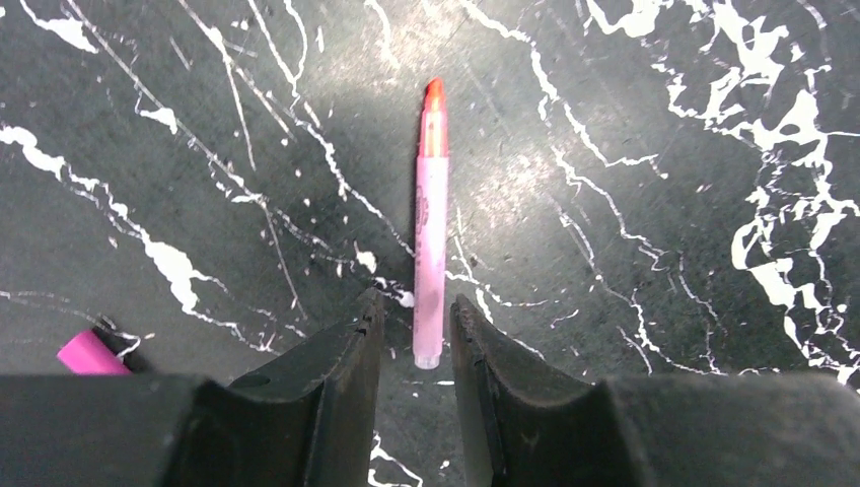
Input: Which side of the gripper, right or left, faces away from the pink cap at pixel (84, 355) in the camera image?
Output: right
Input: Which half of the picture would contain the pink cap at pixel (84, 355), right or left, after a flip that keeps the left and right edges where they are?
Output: left
